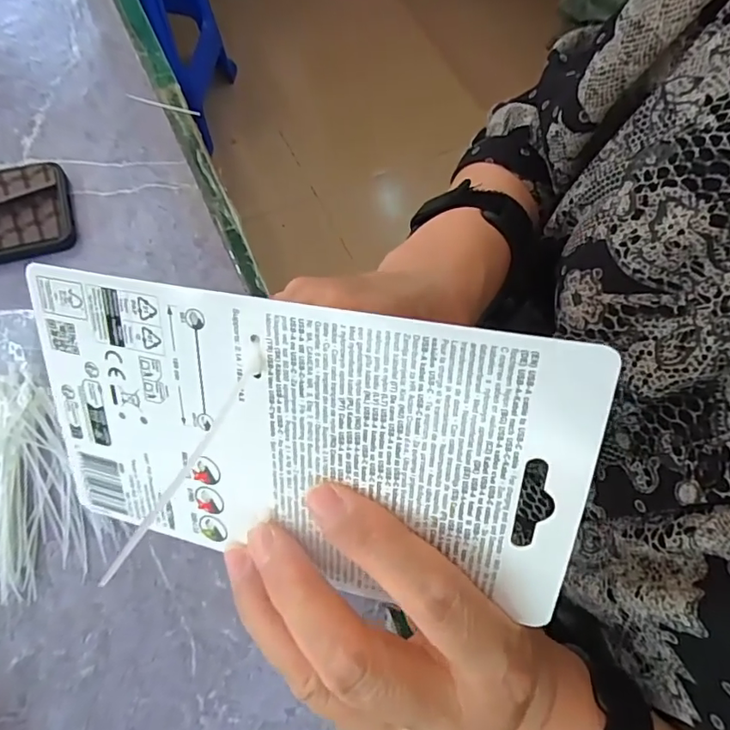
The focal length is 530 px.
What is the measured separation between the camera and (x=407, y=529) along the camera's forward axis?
0.159 metres

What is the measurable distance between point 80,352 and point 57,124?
0.379m

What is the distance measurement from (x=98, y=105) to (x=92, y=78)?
0.108 ft

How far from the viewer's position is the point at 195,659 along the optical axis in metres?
0.310

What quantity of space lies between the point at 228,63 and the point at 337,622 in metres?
1.700

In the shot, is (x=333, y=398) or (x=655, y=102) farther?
(x=655, y=102)

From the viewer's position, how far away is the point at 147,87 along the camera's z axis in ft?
1.562

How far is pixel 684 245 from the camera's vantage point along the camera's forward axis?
18.9 centimetres

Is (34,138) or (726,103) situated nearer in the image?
(726,103)

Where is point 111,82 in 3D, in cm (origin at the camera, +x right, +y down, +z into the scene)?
(-22.7, -25.3, 47.8)

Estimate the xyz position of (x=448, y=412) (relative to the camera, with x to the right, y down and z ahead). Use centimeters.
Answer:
(2.3, 1.3, 14.4)

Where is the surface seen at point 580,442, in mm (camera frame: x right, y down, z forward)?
(56, 20, 138)

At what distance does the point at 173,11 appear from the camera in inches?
57.72

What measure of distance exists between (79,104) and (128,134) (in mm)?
58

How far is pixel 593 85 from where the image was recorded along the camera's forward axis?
237 millimetres

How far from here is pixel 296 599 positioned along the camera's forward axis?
0.520 ft

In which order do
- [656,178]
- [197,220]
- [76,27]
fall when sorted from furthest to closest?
1. [76,27]
2. [197,220]
3. [656,178]

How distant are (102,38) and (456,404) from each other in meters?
0.555

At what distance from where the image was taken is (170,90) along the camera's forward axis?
0.478m

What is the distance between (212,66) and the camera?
1.494 meters

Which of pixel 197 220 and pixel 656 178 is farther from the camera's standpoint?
pixel 197 220

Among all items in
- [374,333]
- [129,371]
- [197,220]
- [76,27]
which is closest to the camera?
[374,333]

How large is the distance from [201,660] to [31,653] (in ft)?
0.316
